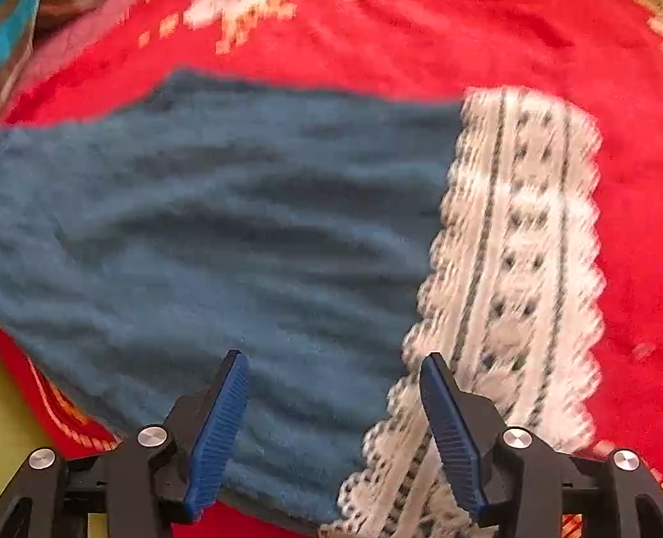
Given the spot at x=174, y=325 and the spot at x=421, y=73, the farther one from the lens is the spot at x=421, y=73.
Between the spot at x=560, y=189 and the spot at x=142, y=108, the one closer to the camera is the spot at x=560, y=189.
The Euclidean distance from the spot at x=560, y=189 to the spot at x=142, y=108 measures 289mm.
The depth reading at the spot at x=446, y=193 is 164mm.
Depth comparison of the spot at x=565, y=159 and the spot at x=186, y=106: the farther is the spot at x=186, y=106.
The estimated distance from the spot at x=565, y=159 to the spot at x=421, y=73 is 128mm.
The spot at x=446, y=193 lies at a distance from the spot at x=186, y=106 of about 196mm.
